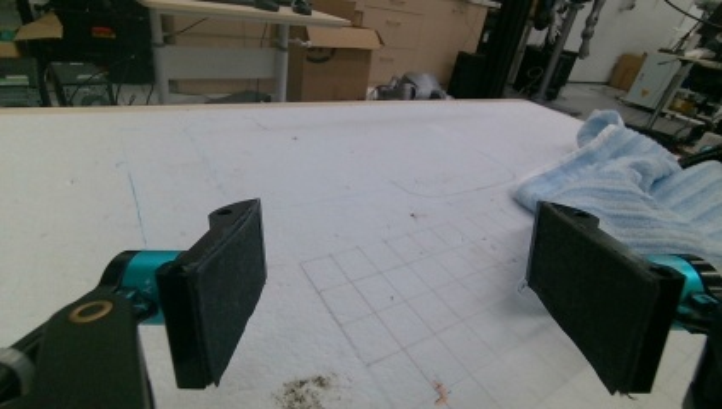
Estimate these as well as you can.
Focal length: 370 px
The surface at 263,58 and the surface at 19,116: which of them is farther from the lens?
Answer: That would be the surface at 263,58.
How much distance separates the camera from the surface at 314,43?
Answer: Maybe 86.7 in.
Is the surface at 622,74 in front of the surface at 545,147, as seen from the camera? Return a boolean.
Answer: false
Is the surface at 520,244 out past 7 in from the camera? Return a boolean.
Answer: true
Does the surface at 555,283 sit beyond the 7 in mark from the camera? Return a boolean.
Answer: false
How far would I have to move to get from the surface at 622,74 to the surface at 19,116 in a straight line?
Answer: My estimate is 206.7 in.
How far do you reckon the surface at 555,283 is from the surface at 314,43?
Answer: 92.6 in or so.
